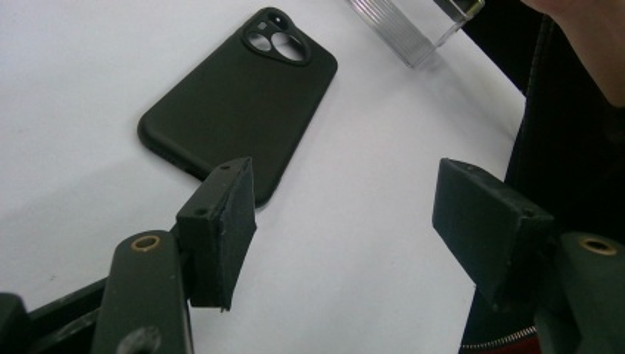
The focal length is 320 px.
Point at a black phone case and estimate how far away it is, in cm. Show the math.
Location: (235, 114)
Edges: (195, 68), (303, 132)
Size in the image = √((303 − 195)² + (132 − 68)²) = 126 px
Real size ≈ 7.5 cm
Distance from the camera = focal length × real size ÷ size in the image = 320 × 7.5 ÷ 126 = 19.0 cm
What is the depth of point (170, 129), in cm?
16.3
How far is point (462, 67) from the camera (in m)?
0.43
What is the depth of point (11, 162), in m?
0.13
